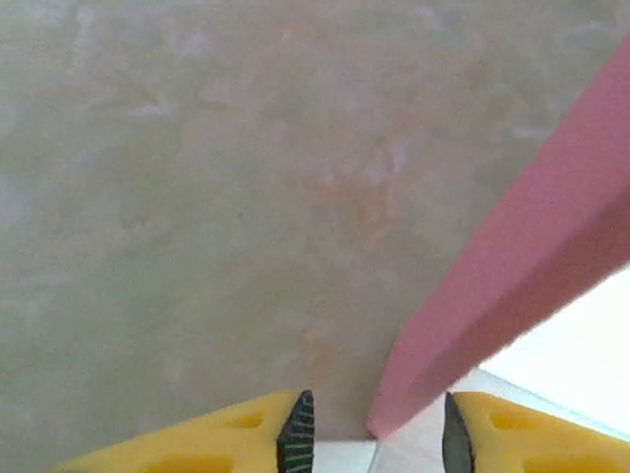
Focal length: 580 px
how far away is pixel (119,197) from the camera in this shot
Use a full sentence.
Along the camera's viewing axis, pixel (119,197) is 6.7 inches out.
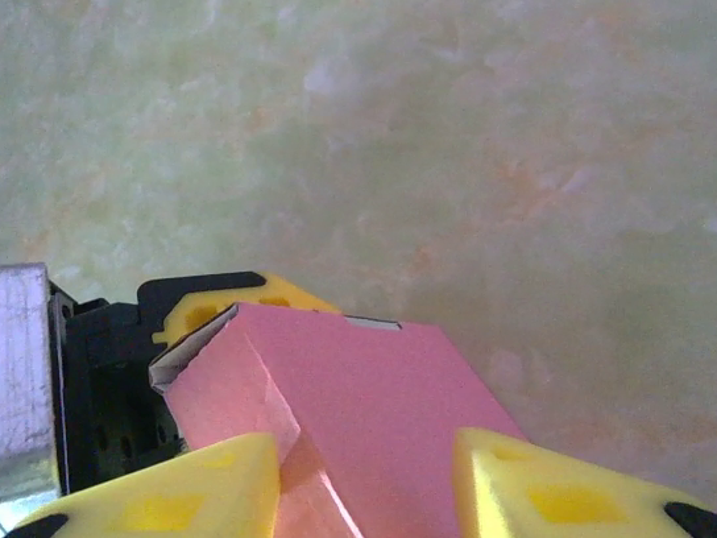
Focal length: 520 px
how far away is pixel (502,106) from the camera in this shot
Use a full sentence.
Along the camera's viewing axis, pixel (502,106) is 8.3 inches out.
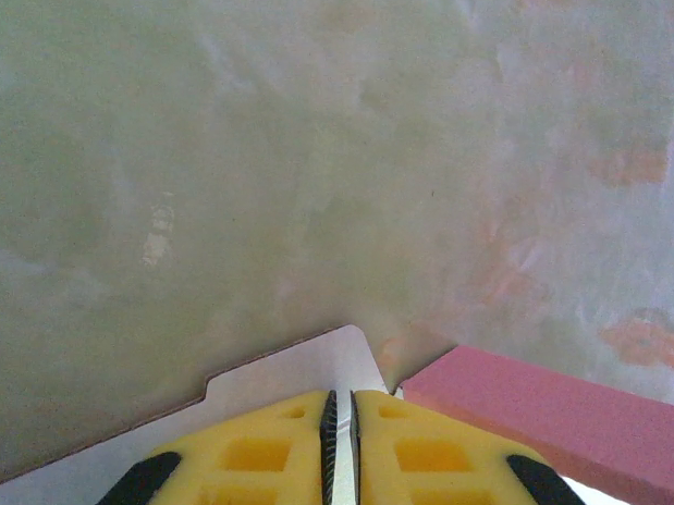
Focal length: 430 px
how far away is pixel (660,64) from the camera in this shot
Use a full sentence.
Along the camera's viewing axis, pixel (660,64) is 7.2 inches out.
